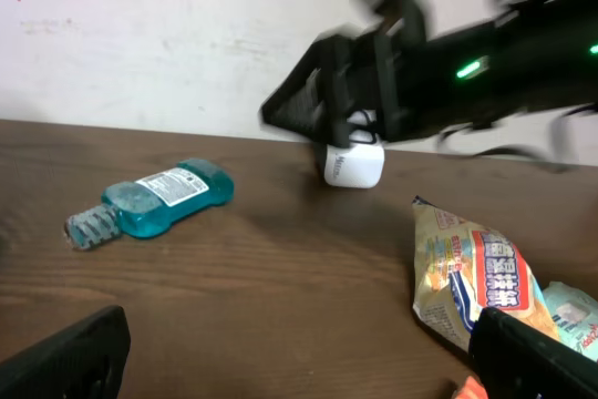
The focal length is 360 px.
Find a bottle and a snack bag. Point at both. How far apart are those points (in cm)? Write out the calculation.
Bottle: at (146, 204), depth: about 35.5 cm
Snack bag: at (459, 259), depth: about 33.7 cm
Gap across the image: about 30.5 cm
Depth gap = 35.5 - 33.7 = 1.8 cm
Total distance = sqrt(gap across the image^2 + depth gap^2) = sqrt(30.5^2 + 1.8^2) = 30.6 cm
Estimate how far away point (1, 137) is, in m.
0.478
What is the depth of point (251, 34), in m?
0.532
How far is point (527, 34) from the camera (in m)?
0.177
